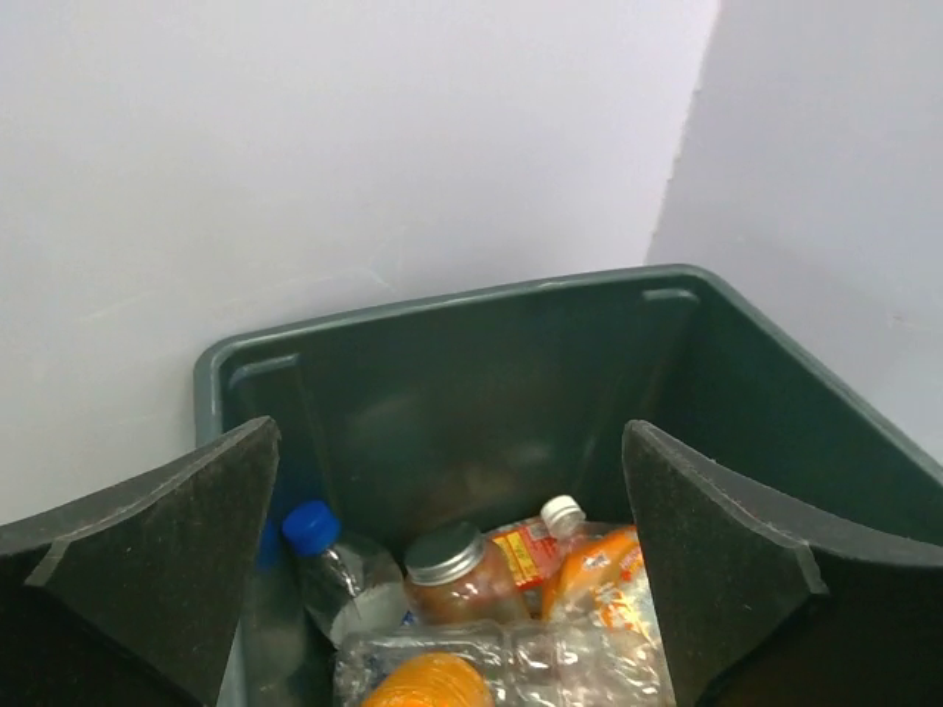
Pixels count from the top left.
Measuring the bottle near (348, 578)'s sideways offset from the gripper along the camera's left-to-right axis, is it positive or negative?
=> negative
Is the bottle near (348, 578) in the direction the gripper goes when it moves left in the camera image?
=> yes
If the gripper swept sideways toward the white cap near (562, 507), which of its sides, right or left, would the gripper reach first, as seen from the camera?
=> left
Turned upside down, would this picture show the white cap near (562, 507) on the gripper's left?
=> yes
